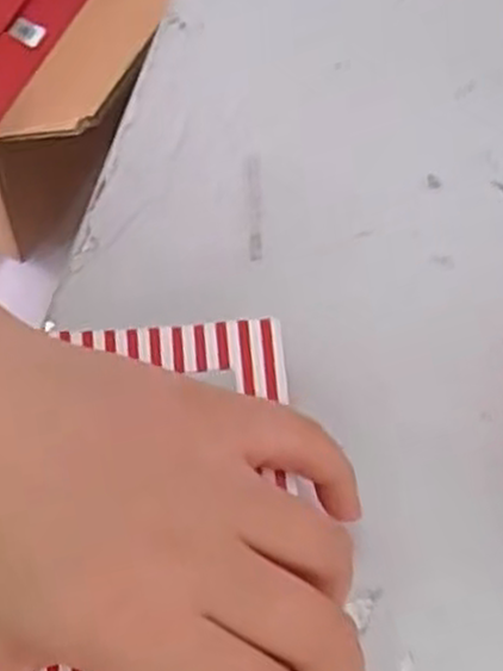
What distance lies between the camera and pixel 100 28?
61.2 cm

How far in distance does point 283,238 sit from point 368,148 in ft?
0.15

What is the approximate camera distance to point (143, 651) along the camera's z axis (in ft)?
0.67

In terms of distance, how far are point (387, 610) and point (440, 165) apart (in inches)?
6.10

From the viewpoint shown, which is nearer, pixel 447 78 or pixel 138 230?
pixel 138 230

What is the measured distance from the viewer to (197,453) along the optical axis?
0.23 m

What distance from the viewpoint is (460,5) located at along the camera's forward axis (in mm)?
350

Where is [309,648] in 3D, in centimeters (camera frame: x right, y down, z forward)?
(1.4, 7.7, 21.6)

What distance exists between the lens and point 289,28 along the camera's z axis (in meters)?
0.34

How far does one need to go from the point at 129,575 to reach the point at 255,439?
52mm

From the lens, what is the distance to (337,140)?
0.33 meters

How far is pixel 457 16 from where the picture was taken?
0.35 meters

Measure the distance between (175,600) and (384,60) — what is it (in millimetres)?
219

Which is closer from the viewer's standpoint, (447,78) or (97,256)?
(97,256)

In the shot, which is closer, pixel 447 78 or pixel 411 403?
pixel 411 403

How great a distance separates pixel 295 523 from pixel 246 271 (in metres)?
0.10

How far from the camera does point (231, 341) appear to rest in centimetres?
26.2

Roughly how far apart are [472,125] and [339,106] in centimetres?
4.8

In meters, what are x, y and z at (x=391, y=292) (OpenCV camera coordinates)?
(0.046, -0.014, 0.310)

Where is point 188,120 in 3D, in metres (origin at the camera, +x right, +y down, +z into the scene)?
(-0.023, -0.074, 0.322)

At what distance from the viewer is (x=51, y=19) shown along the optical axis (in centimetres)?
72.0
